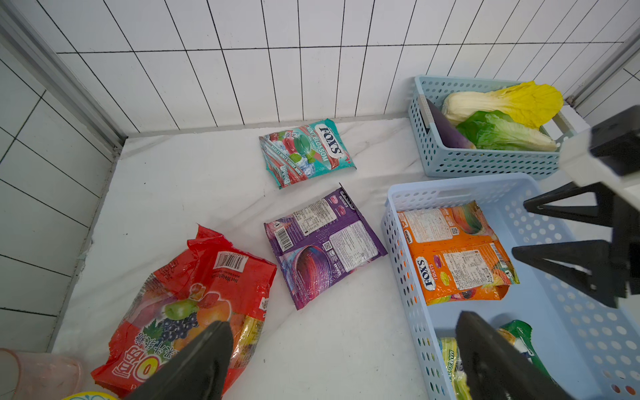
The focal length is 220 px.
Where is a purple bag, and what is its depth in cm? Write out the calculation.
Pixel: (323, 240)
Edges: (297, 211), (341, 278)
Apparent size = √((341 - 297)² + (278 - 211)²) = 80 px
Physical size ≈ 11.8 cm
Distance = focal length · physical size / apparent size = 220 · 11.8 / 80 = 32.5 cm
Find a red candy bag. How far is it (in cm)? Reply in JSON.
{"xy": [214, 284], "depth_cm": 27.4}
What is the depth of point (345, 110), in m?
0.518
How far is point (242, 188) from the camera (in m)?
0.403
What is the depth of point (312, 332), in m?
0.303
